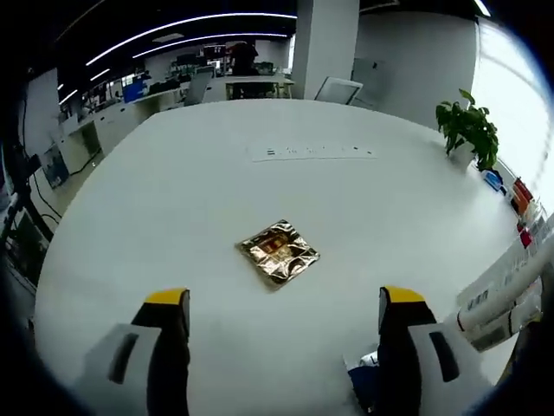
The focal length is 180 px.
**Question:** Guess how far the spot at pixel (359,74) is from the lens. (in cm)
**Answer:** Roughly 249.1 cm

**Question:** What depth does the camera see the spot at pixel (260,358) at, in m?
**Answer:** Roughly 0.107 m

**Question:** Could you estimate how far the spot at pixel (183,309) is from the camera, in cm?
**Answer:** Roughly 7.5 cm

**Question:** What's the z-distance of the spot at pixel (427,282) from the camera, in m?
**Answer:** Roughly 0.153 m

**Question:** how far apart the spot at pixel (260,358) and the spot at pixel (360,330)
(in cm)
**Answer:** Roughly 8.9 cm

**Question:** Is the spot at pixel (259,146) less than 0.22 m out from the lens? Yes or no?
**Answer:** No

